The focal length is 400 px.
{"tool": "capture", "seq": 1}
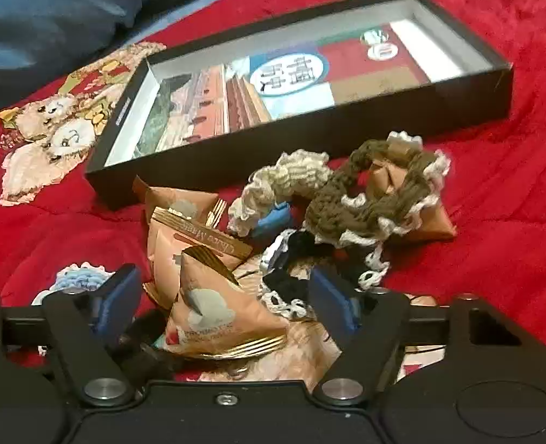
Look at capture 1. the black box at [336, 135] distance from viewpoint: 272 millimeters
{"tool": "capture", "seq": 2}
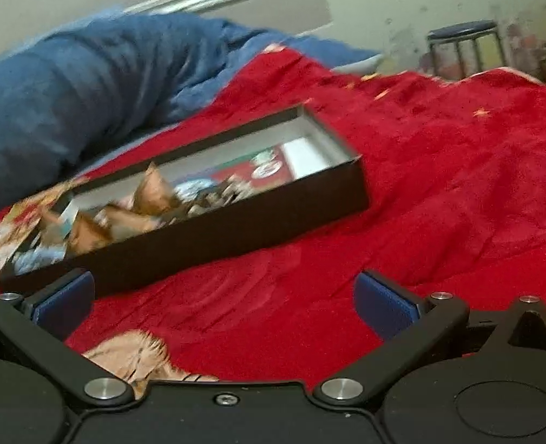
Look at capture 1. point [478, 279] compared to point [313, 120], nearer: Point [478, 279]
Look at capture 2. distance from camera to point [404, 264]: 221 millimeters
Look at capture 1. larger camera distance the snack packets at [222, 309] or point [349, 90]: Point [349, 90]
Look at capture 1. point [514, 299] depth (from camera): 173 millimeters
